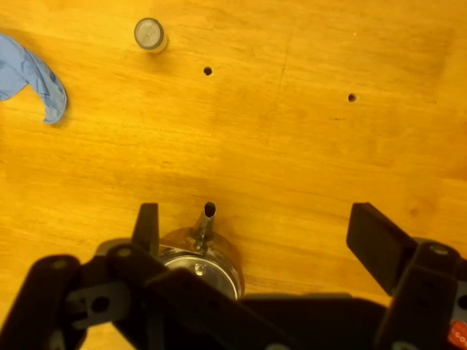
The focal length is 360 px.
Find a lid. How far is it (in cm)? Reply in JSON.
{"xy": [149, 29], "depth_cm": 33.4}
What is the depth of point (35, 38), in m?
0.395
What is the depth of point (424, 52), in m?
0.373
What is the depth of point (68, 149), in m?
0.418
